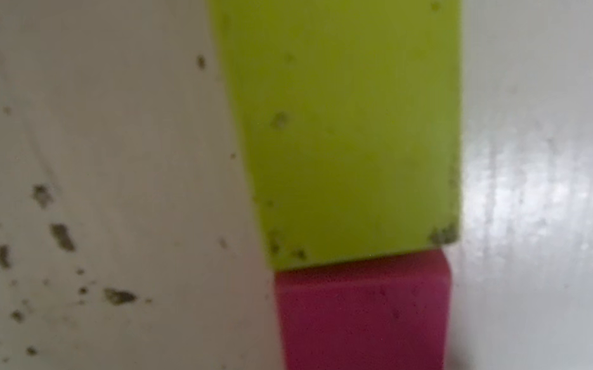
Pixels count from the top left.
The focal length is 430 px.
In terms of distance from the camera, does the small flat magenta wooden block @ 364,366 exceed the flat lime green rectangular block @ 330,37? yes
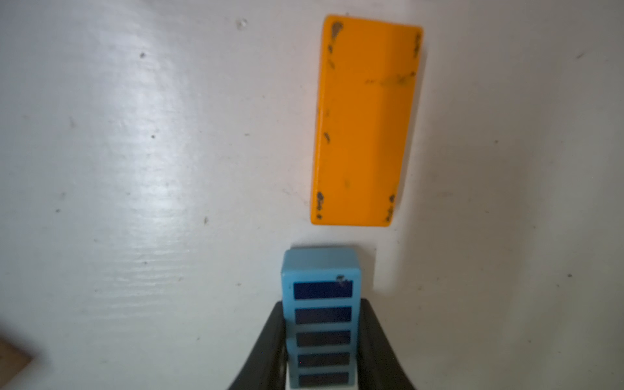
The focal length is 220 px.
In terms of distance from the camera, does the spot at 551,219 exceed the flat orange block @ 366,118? yes
